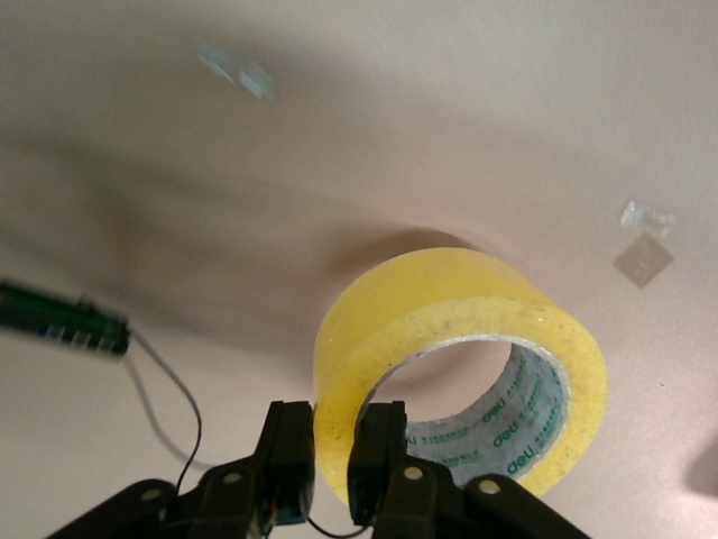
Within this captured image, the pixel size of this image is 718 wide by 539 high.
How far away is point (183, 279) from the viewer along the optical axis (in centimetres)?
21.8

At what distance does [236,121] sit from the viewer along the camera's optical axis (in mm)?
184

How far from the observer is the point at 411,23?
0.569ft

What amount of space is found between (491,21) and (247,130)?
111 mm

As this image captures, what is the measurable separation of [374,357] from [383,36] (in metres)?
0.128

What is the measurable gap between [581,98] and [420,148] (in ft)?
0.249

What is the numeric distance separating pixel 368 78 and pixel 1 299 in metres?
0.174

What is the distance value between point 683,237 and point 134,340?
0.998ft

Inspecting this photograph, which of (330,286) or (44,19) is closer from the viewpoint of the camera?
(44,19)

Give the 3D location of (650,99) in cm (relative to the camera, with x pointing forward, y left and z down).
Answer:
(19.8, -13.2, -8.0)

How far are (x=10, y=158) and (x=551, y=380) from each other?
23.6 cm

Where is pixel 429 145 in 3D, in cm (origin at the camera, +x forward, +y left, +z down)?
(19.8, -3.0, -5.9)

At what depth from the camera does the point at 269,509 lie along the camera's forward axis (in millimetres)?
118

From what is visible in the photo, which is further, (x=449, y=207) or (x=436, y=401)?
(x=436, y=401)

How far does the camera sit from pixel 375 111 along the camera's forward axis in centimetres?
18.9

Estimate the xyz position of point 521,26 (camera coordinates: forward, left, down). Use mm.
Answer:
(178, -65, -102)

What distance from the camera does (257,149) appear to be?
191 millimetres

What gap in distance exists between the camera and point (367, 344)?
133mm

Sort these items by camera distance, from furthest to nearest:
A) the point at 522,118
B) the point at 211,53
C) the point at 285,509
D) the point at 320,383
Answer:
the point at 522,118, the point at 211,53, the point at 320,383, the point at 285,509

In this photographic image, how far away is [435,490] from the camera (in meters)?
0.098

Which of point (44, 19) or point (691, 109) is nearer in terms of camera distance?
point (44, 19)

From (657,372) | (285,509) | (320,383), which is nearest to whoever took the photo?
(285,509)

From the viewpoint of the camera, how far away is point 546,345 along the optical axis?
138 mm
